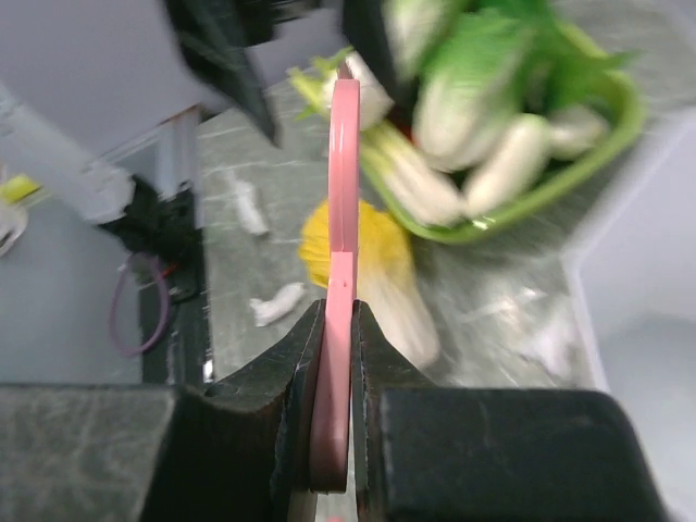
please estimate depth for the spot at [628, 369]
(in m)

0.415 metres.

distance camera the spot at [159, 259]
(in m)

0.656 metres.

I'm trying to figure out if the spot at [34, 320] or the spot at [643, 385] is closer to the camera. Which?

The spot at [643, 385].

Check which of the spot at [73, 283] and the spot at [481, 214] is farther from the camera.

The spot at [73, 283].

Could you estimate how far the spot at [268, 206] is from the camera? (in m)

0.657 metres.

